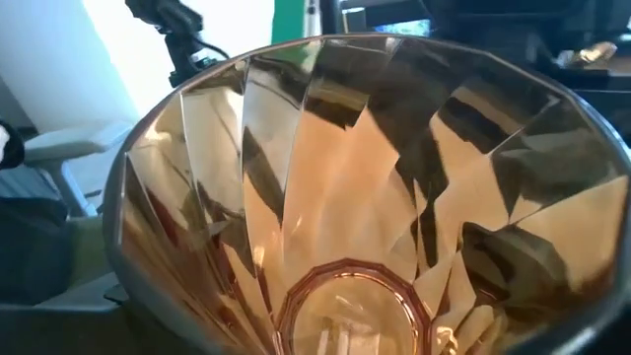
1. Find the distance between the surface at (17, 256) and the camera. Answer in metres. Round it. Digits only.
0.41
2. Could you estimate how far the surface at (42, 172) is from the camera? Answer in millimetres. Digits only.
602
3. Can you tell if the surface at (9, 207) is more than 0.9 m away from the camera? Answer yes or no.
no
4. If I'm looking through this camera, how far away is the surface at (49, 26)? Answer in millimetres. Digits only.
1907
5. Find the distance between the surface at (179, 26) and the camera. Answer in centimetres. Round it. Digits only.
50
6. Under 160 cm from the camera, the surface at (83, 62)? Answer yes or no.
no
